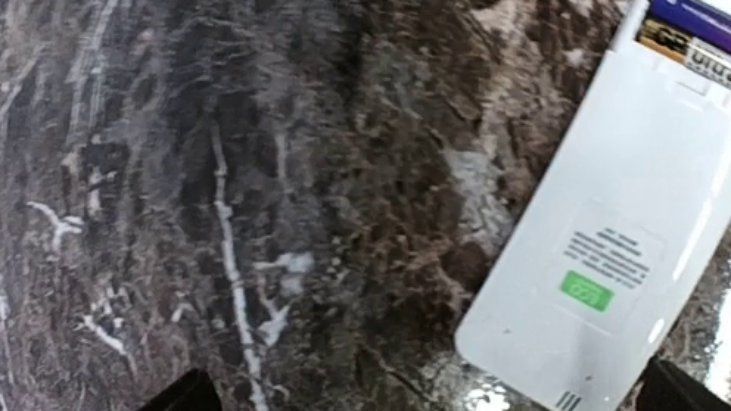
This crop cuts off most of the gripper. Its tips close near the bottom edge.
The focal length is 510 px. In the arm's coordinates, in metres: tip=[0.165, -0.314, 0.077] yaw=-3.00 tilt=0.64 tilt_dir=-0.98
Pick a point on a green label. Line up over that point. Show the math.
Green label: pixel (587, 292)
Going straight down, the gripper lands at: (485, 339)
Offset right in the image: about 0.030 m
Offset up in the image: about 0.015 m
Image right, in the arm's axes = (cos(yaw), sin(yaw)) = (cos(-3.00), sin(-3.00)) = (-0.990, -0.141)
Image up, in the arm's axes = (-sin(yaw), cos(yaw)) = (0.141, -0.990)
Move = offset right * image right + offset up * image up = 0.030 * (-0.990, -0.141) + 0.015 * (0.141, -0.990) = (-0.028, -0.019) m
Target = tip + move = (0.165, -0.314) + (-0.028, -0.019) = (0.137, -0.333) m
Distance to move = sqrt((-0.028)^2 + (-0.019)^2) = 0.034 m
Already lined up (within 0.02 m)? 0.034 >= 0.02, so no
